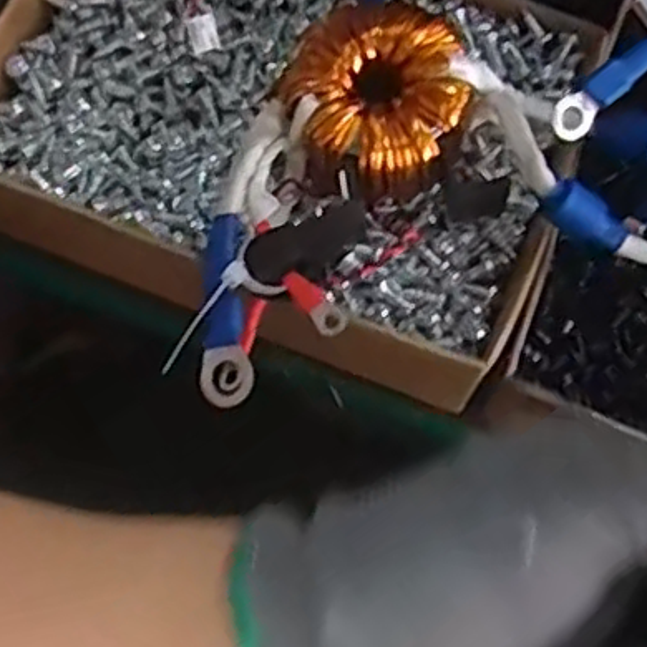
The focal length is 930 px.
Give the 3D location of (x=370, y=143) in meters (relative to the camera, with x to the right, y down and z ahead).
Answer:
(0.015, -0.058, 0.299)

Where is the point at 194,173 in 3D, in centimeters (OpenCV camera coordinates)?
(-4.5, -5.3, 32.5)

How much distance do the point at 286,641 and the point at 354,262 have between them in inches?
6.04

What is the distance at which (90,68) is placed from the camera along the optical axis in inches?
13.34

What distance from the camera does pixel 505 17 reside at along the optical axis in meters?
0.344

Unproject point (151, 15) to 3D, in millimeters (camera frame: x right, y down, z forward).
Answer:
(-64, -115, 344)

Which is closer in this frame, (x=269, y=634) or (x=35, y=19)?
(x=269, y=634)

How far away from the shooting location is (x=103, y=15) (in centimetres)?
34.5

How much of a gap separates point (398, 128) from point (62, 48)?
0.444 ft

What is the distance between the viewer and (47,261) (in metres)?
0.356

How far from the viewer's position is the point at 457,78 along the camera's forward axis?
0.974ft

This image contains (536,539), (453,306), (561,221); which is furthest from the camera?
(453,306)

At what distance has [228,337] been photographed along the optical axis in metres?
0.281

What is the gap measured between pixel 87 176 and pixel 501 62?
15.5cm

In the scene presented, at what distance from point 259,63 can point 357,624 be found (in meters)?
0.217

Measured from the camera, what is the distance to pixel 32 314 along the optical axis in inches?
31.99

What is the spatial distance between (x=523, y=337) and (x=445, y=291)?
0.103ft

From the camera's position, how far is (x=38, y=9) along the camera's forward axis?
346mm

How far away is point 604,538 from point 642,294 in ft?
0.507

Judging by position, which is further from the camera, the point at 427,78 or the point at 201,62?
the point at 201,62

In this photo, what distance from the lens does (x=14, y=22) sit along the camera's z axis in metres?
0.339

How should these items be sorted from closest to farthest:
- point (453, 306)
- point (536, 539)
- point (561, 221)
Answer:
point (536, 539) → point (561, 221) → point (453, 306)

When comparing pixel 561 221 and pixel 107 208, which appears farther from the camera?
pixel 107 208
